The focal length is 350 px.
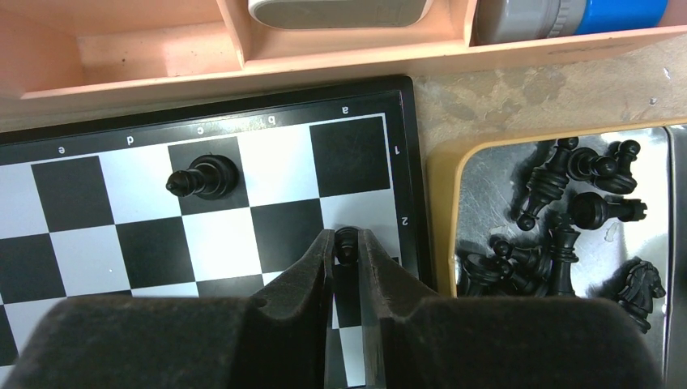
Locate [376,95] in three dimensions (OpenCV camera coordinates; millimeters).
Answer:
(11, -44, 148)

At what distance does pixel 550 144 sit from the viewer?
0.16m

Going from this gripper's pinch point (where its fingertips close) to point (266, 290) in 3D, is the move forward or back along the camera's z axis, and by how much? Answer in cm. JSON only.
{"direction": "back", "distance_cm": 6.7}

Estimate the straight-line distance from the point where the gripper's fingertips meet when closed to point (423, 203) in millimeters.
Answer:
37

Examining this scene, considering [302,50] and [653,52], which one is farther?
[653,52]

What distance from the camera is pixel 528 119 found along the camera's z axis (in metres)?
0.17

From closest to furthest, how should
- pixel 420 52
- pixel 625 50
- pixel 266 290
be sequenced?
pixel 266 290 → pixel 420 52 → pixel 625 50

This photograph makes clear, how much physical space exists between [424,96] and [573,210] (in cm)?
8.7

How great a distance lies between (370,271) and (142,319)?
6.8 centimetres

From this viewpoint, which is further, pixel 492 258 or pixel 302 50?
pixel 492 258

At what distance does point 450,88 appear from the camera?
0.16 metres

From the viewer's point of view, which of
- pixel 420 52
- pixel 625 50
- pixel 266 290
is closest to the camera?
pixel 266 290

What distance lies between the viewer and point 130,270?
162mm

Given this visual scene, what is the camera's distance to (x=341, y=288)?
16.3cm

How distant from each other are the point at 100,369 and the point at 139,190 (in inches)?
5.77

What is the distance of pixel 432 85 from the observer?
6.42 inches

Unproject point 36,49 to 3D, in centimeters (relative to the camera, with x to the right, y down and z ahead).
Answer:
(-11.7, -5.6, 13.0)

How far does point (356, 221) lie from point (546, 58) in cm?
10.4

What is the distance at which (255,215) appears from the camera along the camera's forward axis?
0.516ft

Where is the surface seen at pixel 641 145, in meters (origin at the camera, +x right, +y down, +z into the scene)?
(0.136, -0.026, 0.162)

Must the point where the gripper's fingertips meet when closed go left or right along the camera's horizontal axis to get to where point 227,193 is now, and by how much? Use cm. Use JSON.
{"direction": "left", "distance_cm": 5.2}

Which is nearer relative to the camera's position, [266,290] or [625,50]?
[266,290]

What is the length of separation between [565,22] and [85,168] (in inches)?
8.17

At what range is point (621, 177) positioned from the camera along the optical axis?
0.15 metres

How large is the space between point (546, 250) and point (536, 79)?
8.0 cm

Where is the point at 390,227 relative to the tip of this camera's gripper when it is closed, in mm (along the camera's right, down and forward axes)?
(19, -3, 8)

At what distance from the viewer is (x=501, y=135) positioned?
0.16m
